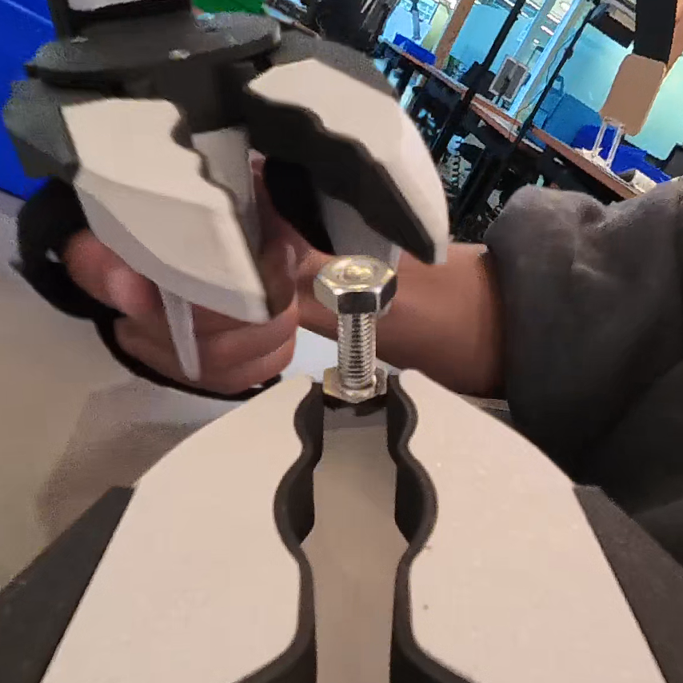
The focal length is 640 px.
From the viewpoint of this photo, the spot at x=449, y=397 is 11.4 centimetres away.
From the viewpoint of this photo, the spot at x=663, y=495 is 31.4 centimetres away.
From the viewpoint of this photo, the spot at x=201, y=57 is 19.3 centimetres away.
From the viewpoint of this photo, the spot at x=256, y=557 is 7.9 centimetres away.
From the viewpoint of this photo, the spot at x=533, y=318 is 35.4 centimetres away.
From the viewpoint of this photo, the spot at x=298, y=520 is 9.9 centimetres away.
